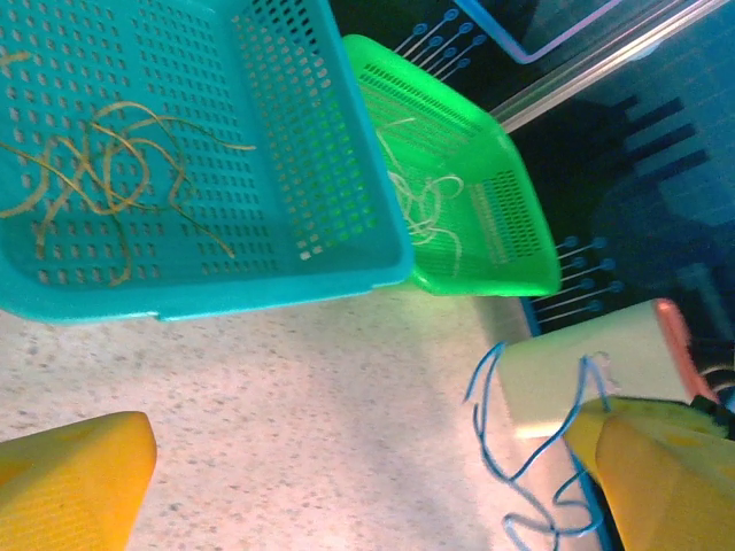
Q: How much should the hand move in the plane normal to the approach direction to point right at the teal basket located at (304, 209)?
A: 5.9 cm to the left; 4.9 cm down
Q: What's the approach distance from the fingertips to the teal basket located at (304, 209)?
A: 29.1 cm
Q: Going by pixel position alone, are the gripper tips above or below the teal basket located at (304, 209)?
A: below
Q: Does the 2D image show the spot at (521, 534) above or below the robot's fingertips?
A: below
